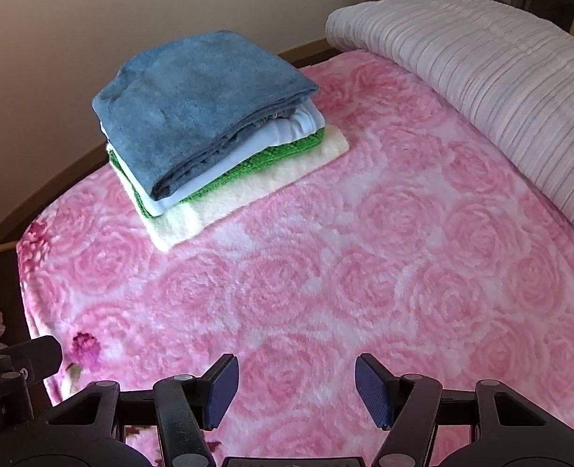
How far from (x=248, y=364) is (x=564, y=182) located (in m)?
0.548

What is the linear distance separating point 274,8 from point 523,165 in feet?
4.186

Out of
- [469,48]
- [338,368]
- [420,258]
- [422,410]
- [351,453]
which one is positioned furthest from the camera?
[469,48]

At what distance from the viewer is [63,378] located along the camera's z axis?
0.366 m

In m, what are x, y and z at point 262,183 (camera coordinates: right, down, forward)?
(-0.034, -0.070, 0.479)

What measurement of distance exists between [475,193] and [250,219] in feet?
1.162

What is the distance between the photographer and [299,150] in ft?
1.566

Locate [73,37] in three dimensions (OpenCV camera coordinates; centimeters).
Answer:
(-73.4, -70.9, 90.4)

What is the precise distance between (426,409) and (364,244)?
397 millimetres

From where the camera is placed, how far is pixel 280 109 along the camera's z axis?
0.401 metres

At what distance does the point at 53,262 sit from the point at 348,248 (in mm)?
451

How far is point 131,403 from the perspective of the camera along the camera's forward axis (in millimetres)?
78

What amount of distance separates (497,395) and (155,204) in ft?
1.241

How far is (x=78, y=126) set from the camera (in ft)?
3.859

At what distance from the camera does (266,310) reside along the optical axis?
16.39 inches

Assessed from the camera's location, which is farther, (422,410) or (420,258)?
(420,258)

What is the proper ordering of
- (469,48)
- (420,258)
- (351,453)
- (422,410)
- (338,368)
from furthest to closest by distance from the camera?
1. (469,48)
2. (420,258)
3. (338,368)
4. (351,453)
5. (422,410)

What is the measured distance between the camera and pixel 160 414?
0.227 feet

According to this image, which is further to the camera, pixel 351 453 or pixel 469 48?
pixel 469 48

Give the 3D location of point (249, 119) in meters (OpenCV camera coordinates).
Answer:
(-0.043, -0.132, 0.383)

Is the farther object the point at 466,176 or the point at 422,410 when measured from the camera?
the point at 466,176

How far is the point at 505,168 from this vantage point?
51.7 centimetres

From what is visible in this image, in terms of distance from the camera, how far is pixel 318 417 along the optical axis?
0.338 metres
